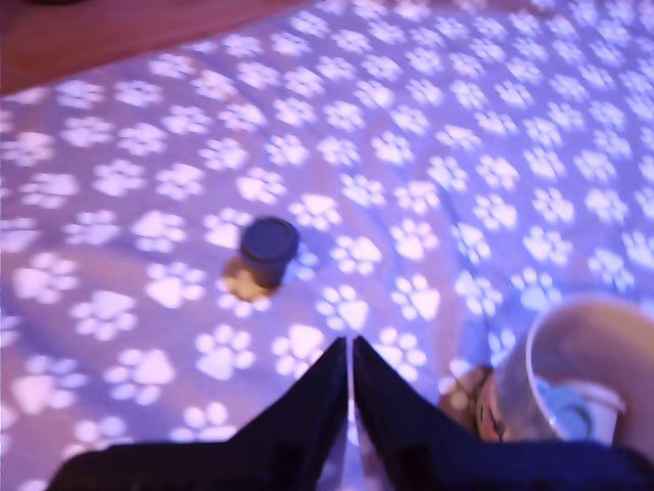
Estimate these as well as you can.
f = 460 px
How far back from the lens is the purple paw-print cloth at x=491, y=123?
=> 399 millimeters
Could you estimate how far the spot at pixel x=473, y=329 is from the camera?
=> 281 millimeters
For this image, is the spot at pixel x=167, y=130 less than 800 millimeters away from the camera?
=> Yes
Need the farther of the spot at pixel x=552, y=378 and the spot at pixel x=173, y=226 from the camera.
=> The spot at pixel x=173, y=226
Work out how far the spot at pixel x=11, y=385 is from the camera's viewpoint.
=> 239 millimeters
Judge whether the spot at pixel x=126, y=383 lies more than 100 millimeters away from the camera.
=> Yes
